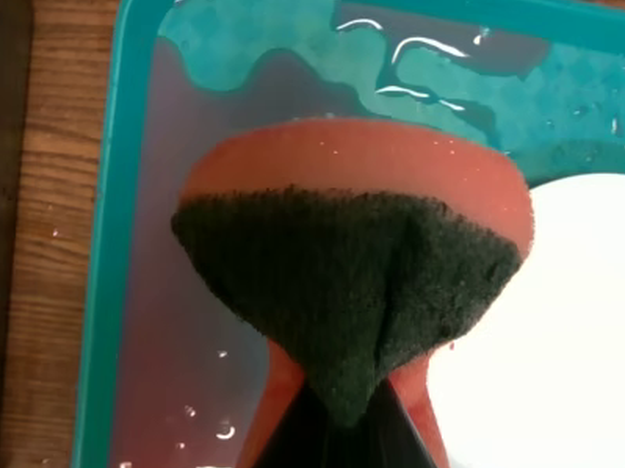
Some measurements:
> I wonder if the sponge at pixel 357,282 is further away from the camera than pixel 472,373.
no
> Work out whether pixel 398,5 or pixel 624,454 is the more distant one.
pixel 624,454
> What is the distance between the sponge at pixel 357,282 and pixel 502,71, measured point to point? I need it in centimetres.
about 21.2 cm
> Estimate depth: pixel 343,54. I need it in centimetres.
about 23.9 cm
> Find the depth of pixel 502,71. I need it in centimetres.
about 24.5 cm
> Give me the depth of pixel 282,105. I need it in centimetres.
about 24.0 cm
